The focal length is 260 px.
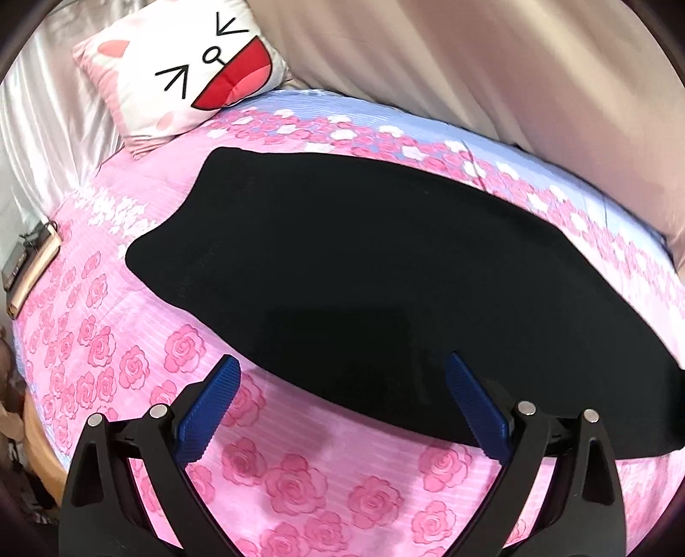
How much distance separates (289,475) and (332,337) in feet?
0.316

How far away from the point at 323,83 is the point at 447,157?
32.2cm

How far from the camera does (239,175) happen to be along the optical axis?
0.750ft

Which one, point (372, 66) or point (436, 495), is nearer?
point (436, 495)

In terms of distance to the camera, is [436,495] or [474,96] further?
[474,96]

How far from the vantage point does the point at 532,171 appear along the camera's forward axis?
1.111 feet

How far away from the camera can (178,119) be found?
0.357 meters

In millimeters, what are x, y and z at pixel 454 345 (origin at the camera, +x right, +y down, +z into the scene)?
(78, 45, 165)

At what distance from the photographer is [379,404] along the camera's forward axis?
0.147 m

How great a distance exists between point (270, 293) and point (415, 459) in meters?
0.150

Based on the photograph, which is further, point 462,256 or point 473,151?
point 473,151

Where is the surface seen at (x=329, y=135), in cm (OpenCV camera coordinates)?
(-1.8, -21.7, 35.5)

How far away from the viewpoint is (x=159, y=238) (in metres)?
0.187

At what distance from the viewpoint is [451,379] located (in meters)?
0.109

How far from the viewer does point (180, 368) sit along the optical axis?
0.531 ft

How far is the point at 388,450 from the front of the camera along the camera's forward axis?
13.9 cm

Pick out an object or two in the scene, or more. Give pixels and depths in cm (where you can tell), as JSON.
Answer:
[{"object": "pink rose bedspread", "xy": [290, 474], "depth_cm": 12.8}, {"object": "cable", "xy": [29, 241]}, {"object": "cat-face pillow", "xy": [184, 72]}]
